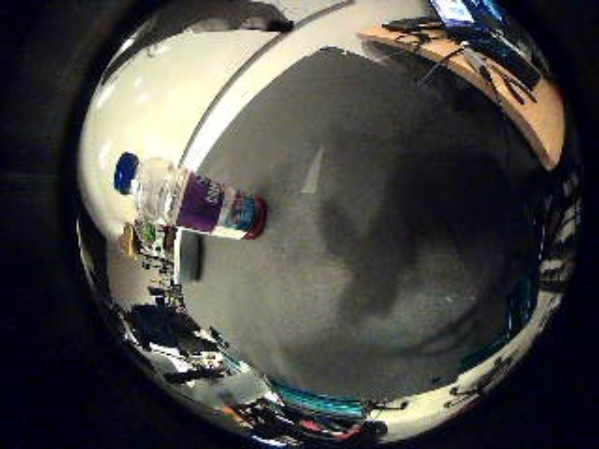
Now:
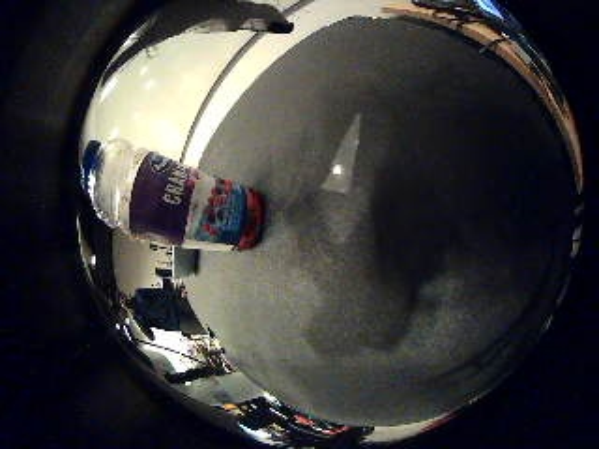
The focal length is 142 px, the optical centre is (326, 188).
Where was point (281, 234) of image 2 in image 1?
[278, 223]
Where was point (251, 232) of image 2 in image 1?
[257, 227]
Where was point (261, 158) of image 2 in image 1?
[260, 175]
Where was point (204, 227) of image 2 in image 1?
[230, 218]
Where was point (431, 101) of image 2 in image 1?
[365, 134]
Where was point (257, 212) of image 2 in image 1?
[261, 211]
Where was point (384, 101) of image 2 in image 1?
[338, 137]
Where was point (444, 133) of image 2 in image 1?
[369, 154]
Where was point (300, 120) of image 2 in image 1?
[288, 149]
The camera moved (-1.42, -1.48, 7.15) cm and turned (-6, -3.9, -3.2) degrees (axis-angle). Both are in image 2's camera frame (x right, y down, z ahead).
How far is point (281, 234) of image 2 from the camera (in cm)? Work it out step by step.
In image 1: (278, 223)
Lens distortion: small
With the camera's turn undone = (278, 223) rotated by (6, 3.9, 3.2) degrees = (288, 205)
Disparity in y = 205 - 234 = -29 px
Pixels from centre = 205 - 188 = 17 px
Depth = (focal length × move down - pixels from centre × move ahead) / disparity = (142 × (-1.48) - 17 × 7.15) / (-29) = (-210.16 - 121.55) / (-29) = -331.71 / (-29) = 11.4 cm
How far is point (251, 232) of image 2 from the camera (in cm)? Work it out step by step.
In image 1: (257, 227)
Lens distortion: too large to triangulate
Depth ≈ 11.6 cm
